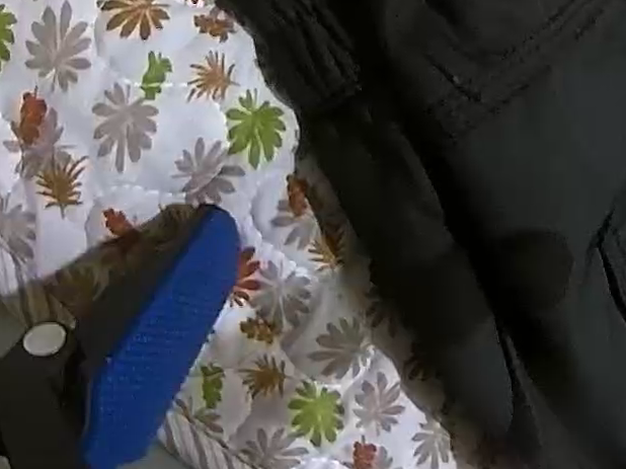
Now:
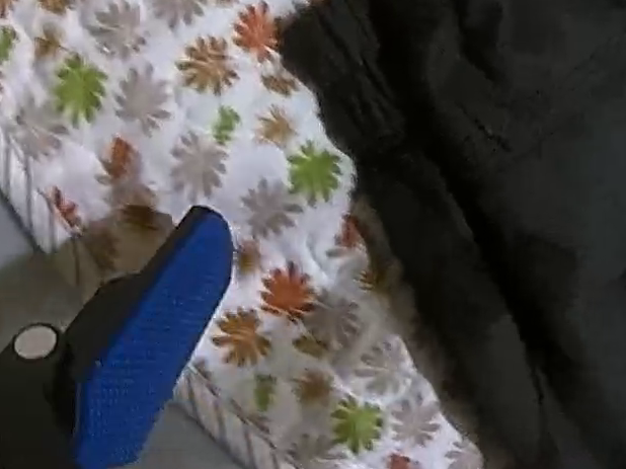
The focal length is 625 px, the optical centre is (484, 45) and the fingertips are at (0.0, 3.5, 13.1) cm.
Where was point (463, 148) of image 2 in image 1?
[429, 101]
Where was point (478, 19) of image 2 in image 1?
out of view
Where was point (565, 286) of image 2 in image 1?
[537, 250]
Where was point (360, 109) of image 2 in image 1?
[309, 57]
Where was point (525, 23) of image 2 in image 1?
out of view
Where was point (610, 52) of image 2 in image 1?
[572, 1]
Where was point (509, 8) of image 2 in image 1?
out of view
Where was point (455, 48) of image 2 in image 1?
out of view
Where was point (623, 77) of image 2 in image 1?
[585, 28]
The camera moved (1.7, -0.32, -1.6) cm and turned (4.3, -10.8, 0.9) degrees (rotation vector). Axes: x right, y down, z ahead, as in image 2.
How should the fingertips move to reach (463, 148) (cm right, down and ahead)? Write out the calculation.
Same point in image 1: (429, 101)
Lens distortion: small
Corrected for the turn = (429, 101) rotated by (-4.3, 10.8, -0.9) degrees = (549, 149)
Disparity in x = 549 - 463 = 86 px
Pixels from centre = 549 - 484 = 65 px
Depth = (focal length × move right - pixels from centre × move ahead) / disparity = (625 × 1.7 - 65 × (-1.6)) / 86 = (1062.5 - (-104)) / 86 = 1166.5 / 86 = 13.6 cm
Right of the camera = (x - centre x) × depth / focal length = (463 - 484) × 13.6 / 625 = -0.5 cm
Down from the camera = (y - centre y) × depth / focal length = (148 - 45) × 13.6 / 625 = 2.2 cm
Offset = (right, down, depth) - fingertips = (-0.5, 2.2, 13.6) - (0.0, 3.5, 13.1) = (-0.5, -1.3, 0.5) cm
Would the fingertips close on that exact spot? maybe
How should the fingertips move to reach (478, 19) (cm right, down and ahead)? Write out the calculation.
Same point in image 1: out of view, so can't triangulate
Depth ≈ 14.8 cm
Right of the camera = (x - centre x) × depth / focal length = (478 - 484) × 14.8 / 625 = -0.1 cm
Down from the camera = (y - centre y) × depth / focal length = (19 - 45) × 14.8 / 625 = -0.6 cm
Offset = (right, down, depth) - fingertips = (-0.1, -0.6, 14.8) - (0.0, 3.5, 13.1) = (-0.1, -4.1, 1.7) cm
Would the fingertips close on that exact spot? no
